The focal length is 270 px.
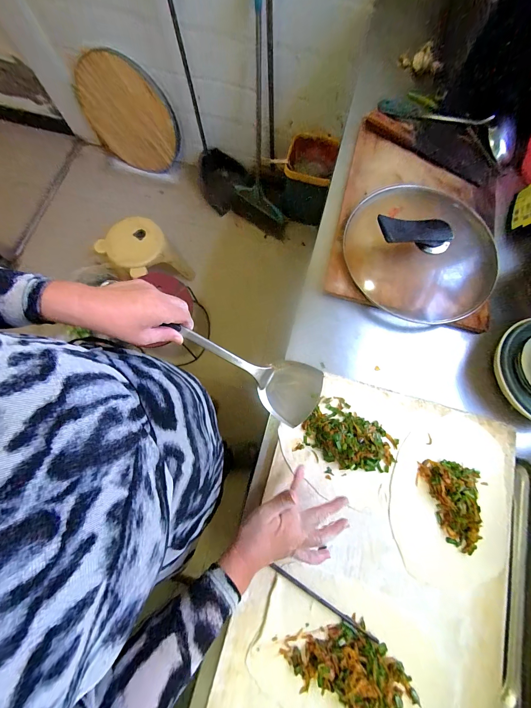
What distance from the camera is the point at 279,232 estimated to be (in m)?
1.448

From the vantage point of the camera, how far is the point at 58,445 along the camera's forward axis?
0.192 metres

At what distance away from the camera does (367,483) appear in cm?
45.2

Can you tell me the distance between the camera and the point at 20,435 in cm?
17.6

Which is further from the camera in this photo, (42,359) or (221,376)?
(221,376)

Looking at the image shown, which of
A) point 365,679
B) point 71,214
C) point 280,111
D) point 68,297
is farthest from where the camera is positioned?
point 71,214

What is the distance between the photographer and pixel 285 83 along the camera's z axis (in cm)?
101.3

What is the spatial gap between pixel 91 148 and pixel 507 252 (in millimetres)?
1830

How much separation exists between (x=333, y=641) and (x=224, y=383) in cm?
84.0

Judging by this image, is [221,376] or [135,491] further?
[221,376]

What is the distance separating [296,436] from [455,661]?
0.385 metres

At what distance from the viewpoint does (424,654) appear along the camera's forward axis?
0.401m

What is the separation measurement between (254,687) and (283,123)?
1.625m

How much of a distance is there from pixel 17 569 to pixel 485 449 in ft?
1.996

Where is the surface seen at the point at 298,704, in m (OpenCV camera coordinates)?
(0.046, 0.493, 0.384)

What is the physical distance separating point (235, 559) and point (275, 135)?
1.473 meters

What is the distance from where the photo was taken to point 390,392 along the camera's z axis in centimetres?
49.1

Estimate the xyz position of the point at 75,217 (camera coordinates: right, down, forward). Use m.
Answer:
(-0.954, -0.686, 1.375)

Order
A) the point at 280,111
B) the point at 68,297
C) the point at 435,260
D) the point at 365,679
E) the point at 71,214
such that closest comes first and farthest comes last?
the point at 68,297 → the point at 365,679 → the point at 435,260 → the point at 280,111 → the point at 71,214

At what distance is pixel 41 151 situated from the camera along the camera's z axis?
4.252ft

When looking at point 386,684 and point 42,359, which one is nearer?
point 42,359

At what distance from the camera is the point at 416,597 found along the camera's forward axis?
42.0cm

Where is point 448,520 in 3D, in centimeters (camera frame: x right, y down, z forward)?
(28.9, 26.2, 43.0)
